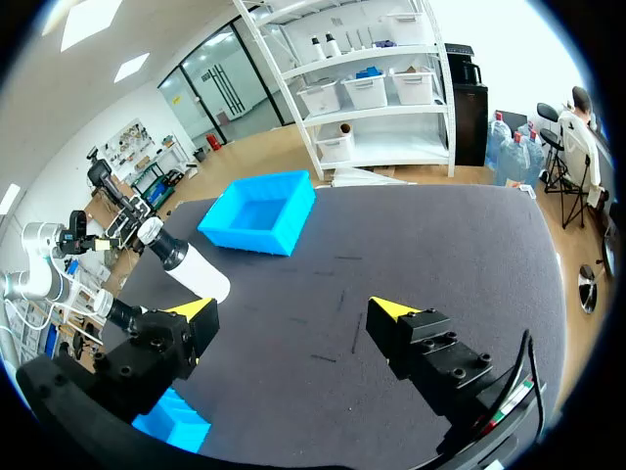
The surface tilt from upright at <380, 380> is 90°.
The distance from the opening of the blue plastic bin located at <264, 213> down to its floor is 0.07 meters.
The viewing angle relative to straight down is 44°.
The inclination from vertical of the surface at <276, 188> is 6°.
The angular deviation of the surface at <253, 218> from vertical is 88°.
